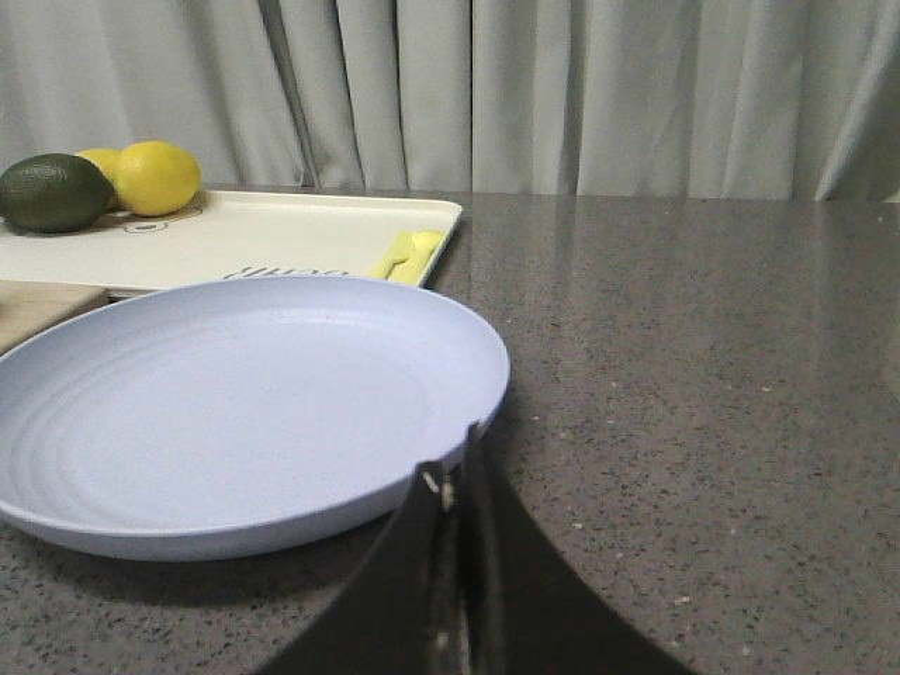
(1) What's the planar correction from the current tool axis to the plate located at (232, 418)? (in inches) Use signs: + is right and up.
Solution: -4.0, -3.2
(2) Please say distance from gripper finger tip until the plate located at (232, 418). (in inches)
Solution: 8.7
